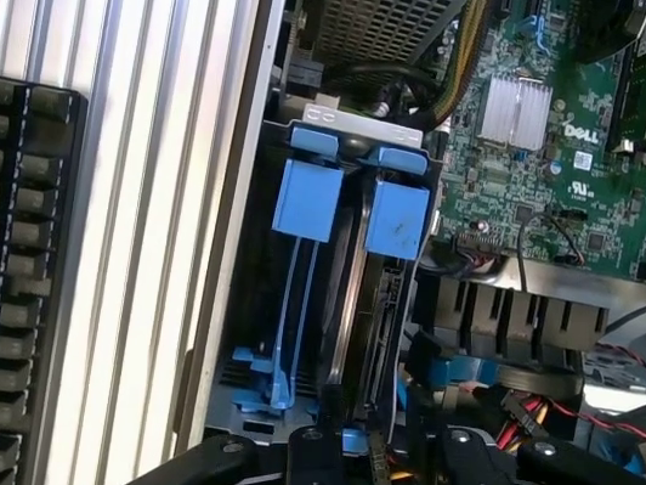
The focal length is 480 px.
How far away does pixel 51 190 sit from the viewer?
28.7 centimetres

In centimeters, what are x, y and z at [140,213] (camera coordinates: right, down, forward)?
(-12.2, -1.9, 32.4)

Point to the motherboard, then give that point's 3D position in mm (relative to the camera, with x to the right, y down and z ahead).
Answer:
(583, 164), at (183, -55, 329)

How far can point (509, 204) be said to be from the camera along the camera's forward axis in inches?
12.79

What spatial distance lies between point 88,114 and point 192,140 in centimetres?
6.8

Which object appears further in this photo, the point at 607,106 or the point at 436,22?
the point at 607,106

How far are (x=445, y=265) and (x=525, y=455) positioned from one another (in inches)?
8.98

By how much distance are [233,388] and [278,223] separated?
8.3cm

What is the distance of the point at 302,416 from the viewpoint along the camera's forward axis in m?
0.199

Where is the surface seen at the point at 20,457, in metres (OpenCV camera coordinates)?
(-0.190, 0.135, 0.301)

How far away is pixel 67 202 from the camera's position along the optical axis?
11.98 inches

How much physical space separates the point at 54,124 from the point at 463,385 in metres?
0.275

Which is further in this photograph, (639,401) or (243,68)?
(243,68)

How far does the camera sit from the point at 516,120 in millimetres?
313

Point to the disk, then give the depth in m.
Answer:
(379,309), 0.183 m

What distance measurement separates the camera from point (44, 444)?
31.6 cm

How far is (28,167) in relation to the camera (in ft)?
0.920

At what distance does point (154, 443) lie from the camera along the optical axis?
330mm

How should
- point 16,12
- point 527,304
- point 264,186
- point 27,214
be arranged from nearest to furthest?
point 264,186
point 527,304
point 27,214
point 16,12
